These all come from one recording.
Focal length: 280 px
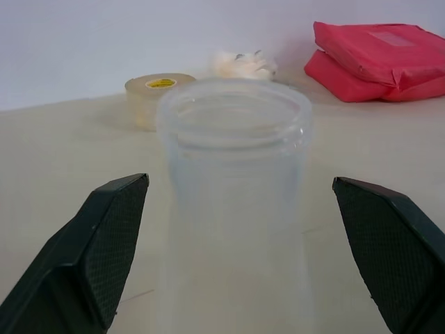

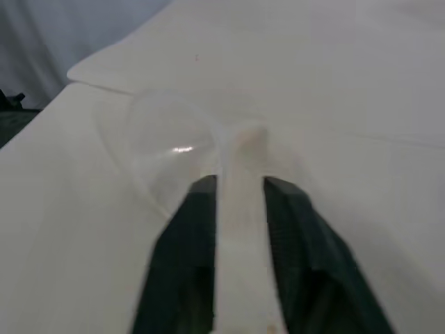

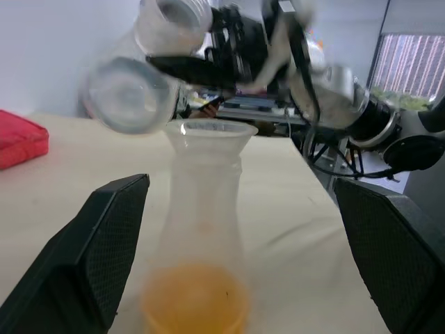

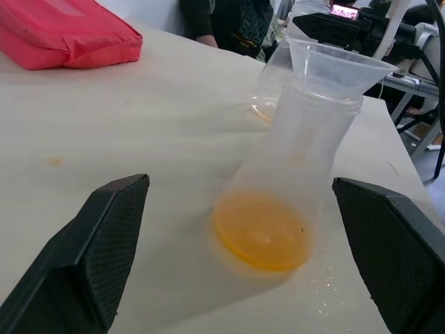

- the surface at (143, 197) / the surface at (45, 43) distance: 0.405m
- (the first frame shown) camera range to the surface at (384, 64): 0.395m
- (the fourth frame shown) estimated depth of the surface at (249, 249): 0.204m
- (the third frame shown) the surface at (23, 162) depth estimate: 0.479m
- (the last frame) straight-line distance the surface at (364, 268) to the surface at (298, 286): 0.128m
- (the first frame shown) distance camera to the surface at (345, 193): 0.094m
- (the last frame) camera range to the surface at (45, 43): 0.381m
